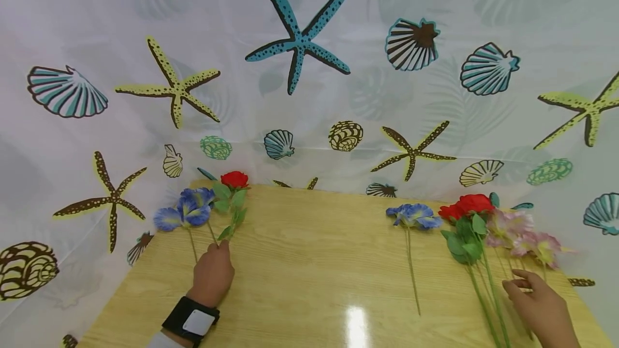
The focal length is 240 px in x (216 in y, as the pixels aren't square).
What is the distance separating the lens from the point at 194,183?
77.3 centimetres

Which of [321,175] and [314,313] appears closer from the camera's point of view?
[314,313]

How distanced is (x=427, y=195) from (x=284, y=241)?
0.431 meters

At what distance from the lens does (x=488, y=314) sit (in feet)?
1.627

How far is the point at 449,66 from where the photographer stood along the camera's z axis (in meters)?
0.443

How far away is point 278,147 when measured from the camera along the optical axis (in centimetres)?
63.7

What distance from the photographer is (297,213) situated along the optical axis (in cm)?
69.1

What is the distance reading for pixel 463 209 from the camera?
0.616 meters

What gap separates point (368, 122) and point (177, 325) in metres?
0.550

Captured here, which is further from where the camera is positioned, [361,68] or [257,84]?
[257,84]

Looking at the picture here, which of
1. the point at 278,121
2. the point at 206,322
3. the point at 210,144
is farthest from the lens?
the point at 210,144

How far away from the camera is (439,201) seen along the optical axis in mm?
706

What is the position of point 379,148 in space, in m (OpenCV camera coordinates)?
(0.179, -0.070, 0.607)

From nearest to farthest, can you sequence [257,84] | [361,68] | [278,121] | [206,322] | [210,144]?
[206,322], [361,68], [257,84], [278,121], [210,144]

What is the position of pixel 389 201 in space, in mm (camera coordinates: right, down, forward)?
(246, 93, 732)

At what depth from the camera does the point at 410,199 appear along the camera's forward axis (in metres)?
0.725

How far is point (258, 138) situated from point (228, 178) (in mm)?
151

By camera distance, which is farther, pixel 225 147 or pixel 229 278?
pixel 225 147

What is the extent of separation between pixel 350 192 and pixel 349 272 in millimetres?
274

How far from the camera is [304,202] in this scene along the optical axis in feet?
2.372

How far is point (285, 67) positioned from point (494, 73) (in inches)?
15.17

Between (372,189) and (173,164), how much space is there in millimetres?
565

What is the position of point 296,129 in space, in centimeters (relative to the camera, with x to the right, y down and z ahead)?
(-2.9, -11.9, 59.0)
